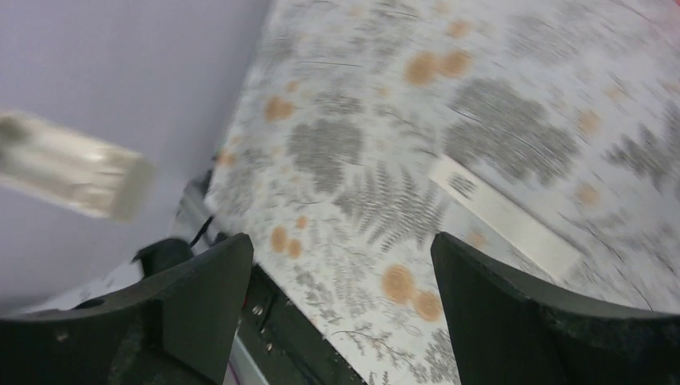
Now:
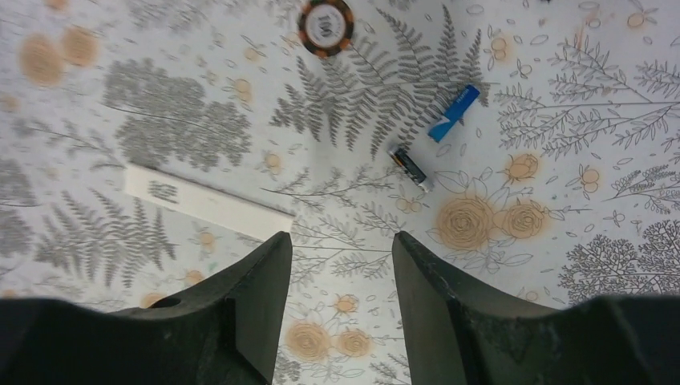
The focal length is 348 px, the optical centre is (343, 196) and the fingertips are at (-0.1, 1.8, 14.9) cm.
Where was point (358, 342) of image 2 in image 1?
out of view
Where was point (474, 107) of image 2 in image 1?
out of view
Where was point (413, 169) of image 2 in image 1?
out of view
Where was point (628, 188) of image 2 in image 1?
out of view
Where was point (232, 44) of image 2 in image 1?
[595, 80]
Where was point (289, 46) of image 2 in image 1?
[666, 91]
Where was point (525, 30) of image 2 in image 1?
out of view
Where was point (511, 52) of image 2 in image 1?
out of view
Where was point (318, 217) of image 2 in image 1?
[615, 266]
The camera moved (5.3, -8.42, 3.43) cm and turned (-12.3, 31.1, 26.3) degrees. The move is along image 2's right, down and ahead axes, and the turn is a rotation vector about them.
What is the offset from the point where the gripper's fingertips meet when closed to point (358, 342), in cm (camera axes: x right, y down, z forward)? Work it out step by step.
Same point in image 1: out of view, so can't triangulate
Estimated depth: about 30.0 cm
Right of the camera = (x - centre x) * depth / focal length = (358 - 343) * 30.0 / 348 = 1.3 cm
Down from the camera = (y - centre y) * depth / focal length = (342 - 196) * 30.0 / 348 = 12.6 cm
From the fingertips = (right, down, depth) - fingertips = (1.3, 12.6, 30.0) - (-0.1, 1.8, 14.9) = (1.4, 10.8, 15.1) cm
Would closing now pinch that exact spot? no
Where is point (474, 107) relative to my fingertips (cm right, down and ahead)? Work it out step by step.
Same point in image 1: out of view, so can't triangulate
Estimated depth: about 23.7 cm
Right of the camera = (x - centre x) * depth / focal length = (474 - 343) * 23.7 / 348 = 8.9 cm
Down from the camera = (y - centre y) * depth / focal length = (107 - 196) * 23.7 / 348 = -6.1 cm
From the fingertips = (right, down, depth) - fingertips = (8.9, -6.1, 23.7) - (-0.1, 1.8, 14.9) = (9.0, -7.9, 8.8) cm
Would closing now pinch that exact spot? no
